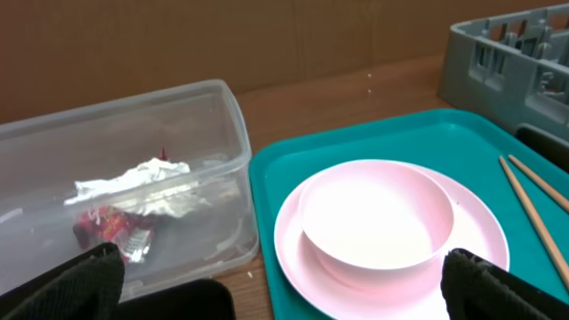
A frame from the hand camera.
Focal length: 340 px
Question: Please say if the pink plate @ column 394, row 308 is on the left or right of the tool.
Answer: right

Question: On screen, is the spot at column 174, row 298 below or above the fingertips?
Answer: Below.

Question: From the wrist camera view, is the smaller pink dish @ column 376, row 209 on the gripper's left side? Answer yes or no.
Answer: No.

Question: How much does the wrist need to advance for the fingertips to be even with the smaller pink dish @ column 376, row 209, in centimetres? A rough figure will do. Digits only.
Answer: 19

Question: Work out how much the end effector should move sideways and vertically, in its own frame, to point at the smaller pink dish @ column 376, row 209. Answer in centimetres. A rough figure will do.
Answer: right by 9, then down by 12

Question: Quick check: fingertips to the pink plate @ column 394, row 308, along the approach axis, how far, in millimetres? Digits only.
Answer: 93

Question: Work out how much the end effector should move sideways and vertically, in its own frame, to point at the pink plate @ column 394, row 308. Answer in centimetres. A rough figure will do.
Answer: right by 8, then down by 14

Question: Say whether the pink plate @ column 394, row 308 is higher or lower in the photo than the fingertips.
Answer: Lower.

